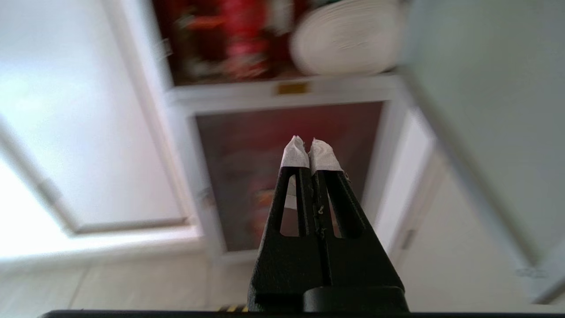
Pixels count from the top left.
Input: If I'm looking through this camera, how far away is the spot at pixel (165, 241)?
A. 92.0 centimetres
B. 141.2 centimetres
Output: B. 141.2 centimetres
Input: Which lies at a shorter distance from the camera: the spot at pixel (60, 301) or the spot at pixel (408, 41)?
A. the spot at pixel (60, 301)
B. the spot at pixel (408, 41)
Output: B. the spot at pixel (408, 41)
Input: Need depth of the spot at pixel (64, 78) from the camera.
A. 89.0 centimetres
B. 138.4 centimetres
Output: A. 89.0 centimetres
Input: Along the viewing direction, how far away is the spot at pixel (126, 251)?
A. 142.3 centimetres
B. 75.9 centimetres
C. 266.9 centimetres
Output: A. 142.3 centimetres
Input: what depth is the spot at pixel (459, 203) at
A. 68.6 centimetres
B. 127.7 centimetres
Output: A. 68.6 centimetres
